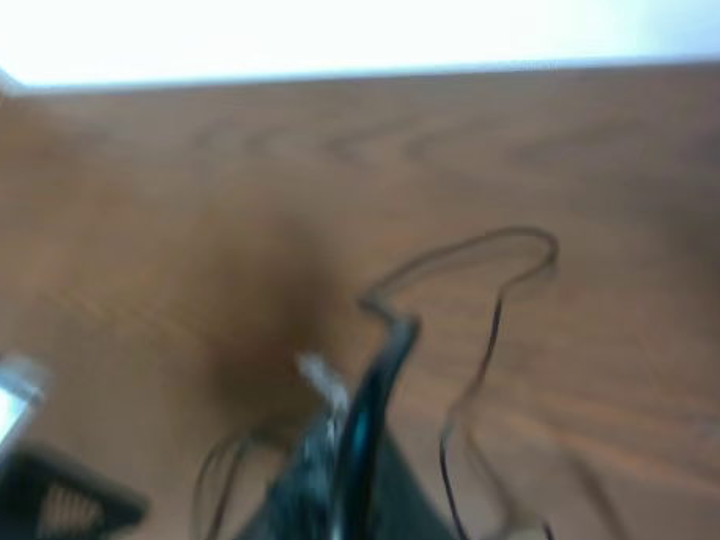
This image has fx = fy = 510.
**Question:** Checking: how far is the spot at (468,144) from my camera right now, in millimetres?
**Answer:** Around 483 mm.

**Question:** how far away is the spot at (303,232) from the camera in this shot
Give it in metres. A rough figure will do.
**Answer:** Around 0.51 m.

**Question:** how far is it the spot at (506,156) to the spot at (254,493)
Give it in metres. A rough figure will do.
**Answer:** Around 0.36 m.

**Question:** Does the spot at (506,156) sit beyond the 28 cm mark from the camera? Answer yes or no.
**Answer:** Yes.

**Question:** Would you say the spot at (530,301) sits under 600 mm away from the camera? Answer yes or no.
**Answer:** Yes.

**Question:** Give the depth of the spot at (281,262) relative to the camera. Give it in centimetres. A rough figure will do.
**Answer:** Around 50 cm.

